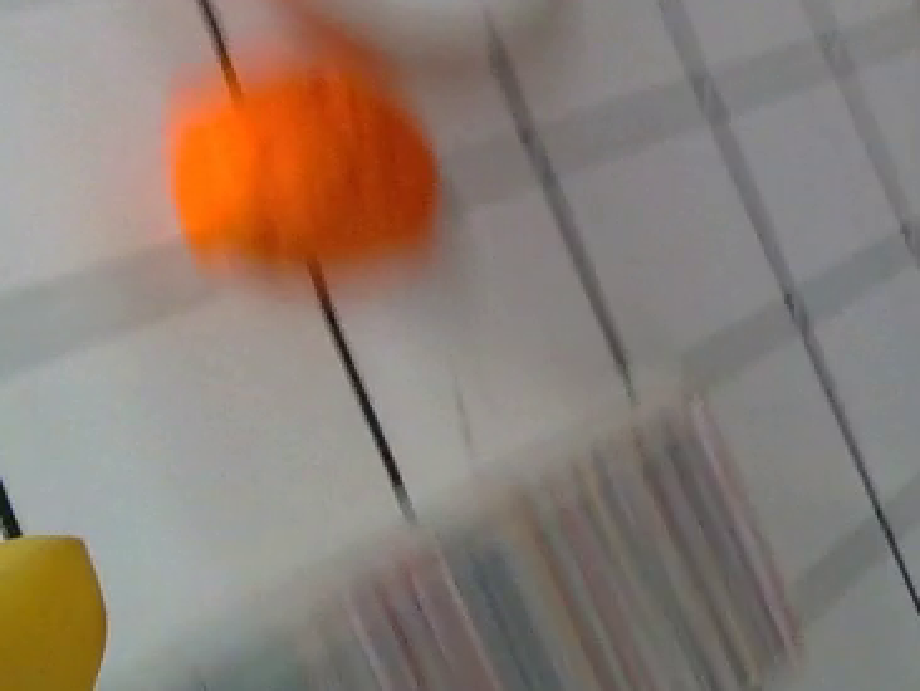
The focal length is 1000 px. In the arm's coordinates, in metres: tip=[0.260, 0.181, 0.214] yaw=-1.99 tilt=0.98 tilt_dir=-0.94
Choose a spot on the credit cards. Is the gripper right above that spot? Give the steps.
Credit cards: pixel (519, 594)
Going straight down, the gripper lands at: (84, 577)
Offset right in the picture ≈ 0.094 m
Offset up in the picture ≈ -0.004 m
Picture right, in the arm's axes = (cos(yaw), sin(yaw)) = (cos(-1.99), sin(-1.99)) = (-0.407, -0.913)
Picture up, in the arm's axes = (-sin(yaw), cos(yaw)) = (0.913, -0.407)
Move = offset right * picture right + offset up * picture up = 0.094 * (-0.407, -0.913) + (-0.004) * (0.913, -0.407) = (-0.042, -0.084) m
Goal = tip + move = (0.260, 0.181) + (-0.042, -0.084) = (0.218, 0.097) m
Distance to move = sqrt((-0.042)^2 + (-0.084)^2) = 0.094 m
Lined up (within 0.02 m)? 0.094 >= 0.02, so no
